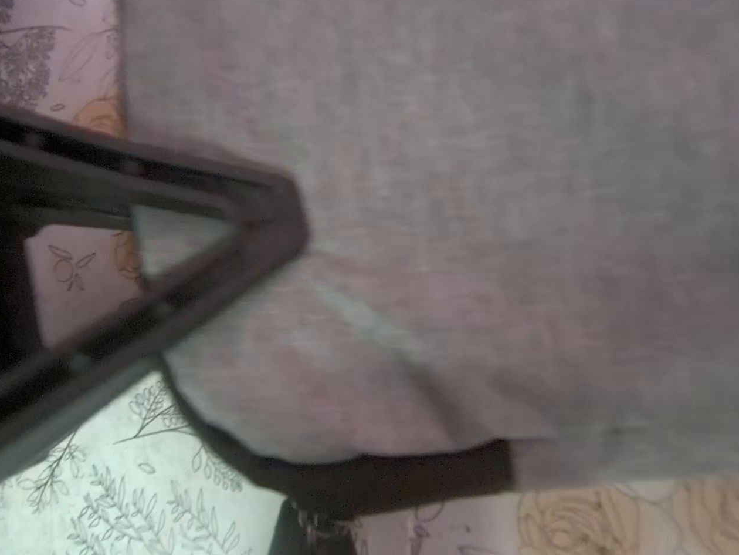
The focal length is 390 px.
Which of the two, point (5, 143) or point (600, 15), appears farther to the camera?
point (600, 15)

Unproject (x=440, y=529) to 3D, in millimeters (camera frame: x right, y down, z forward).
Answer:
(18, 61, 103)

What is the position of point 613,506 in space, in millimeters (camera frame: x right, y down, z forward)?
(57, 51, 101)

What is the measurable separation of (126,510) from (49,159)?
0.102 m

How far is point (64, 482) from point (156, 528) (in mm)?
37

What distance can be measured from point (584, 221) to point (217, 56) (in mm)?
89

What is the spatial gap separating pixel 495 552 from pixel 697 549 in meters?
0.043

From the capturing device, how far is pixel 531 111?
0.094 metres

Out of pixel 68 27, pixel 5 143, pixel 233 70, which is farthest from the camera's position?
pixel 68 27

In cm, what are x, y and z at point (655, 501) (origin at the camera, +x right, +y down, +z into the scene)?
(6.6, 4.9, 10.1)

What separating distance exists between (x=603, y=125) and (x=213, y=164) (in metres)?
0.082

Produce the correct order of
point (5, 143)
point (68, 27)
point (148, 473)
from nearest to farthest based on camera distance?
point (5, 143), point (148, 473), point (68, 27)

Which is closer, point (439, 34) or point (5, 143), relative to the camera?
point (5, 143)

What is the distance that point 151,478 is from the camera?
0.111 m

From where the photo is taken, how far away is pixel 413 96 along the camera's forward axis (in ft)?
0.303

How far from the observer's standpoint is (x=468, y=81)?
94 millimetres

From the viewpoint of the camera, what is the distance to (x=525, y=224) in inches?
3.57

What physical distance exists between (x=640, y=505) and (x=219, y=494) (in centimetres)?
10.8

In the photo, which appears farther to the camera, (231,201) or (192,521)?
(192,521)

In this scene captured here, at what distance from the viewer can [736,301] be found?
95 millimetres

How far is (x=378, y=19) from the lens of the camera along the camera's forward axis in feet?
0.309

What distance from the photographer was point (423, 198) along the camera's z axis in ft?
0.291

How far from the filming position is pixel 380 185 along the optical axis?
0.088 meters
